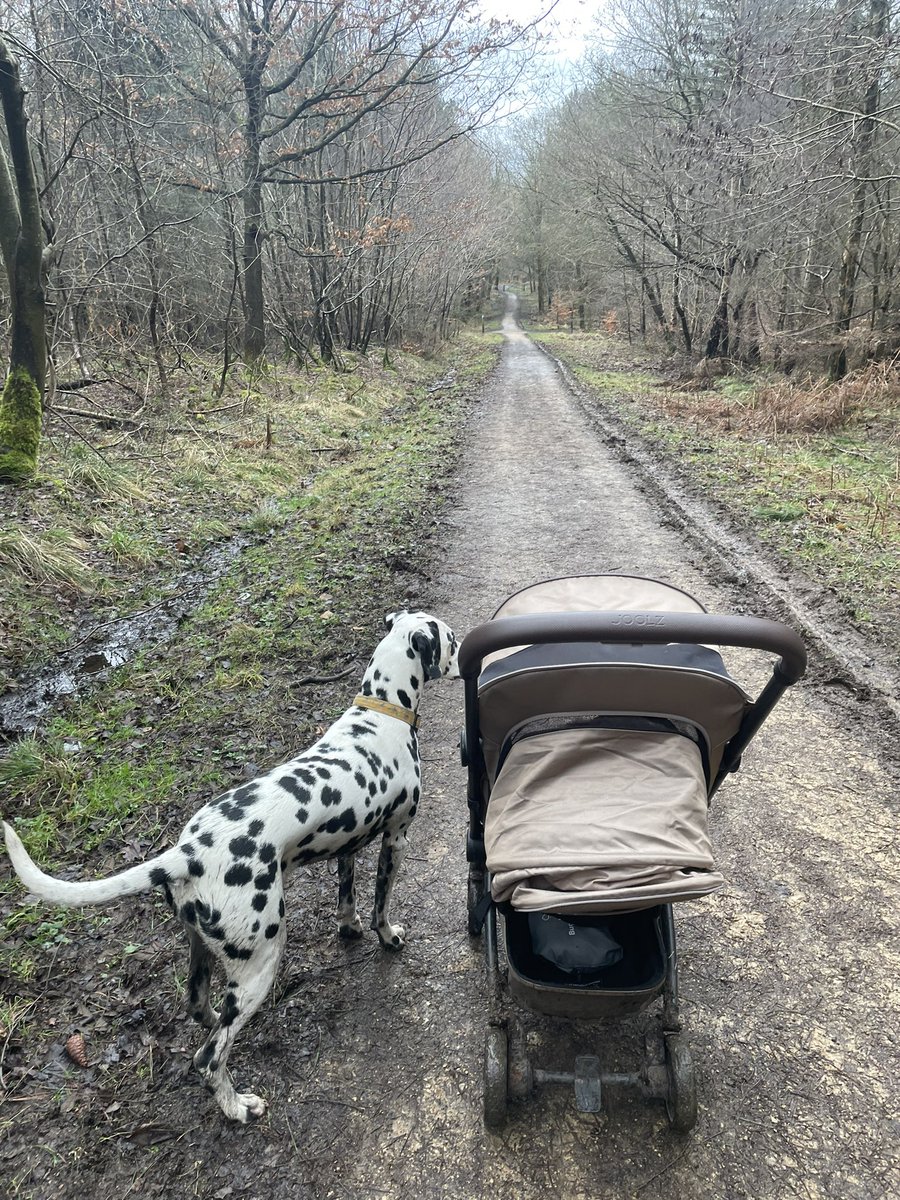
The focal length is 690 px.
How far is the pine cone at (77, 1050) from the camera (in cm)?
268.8
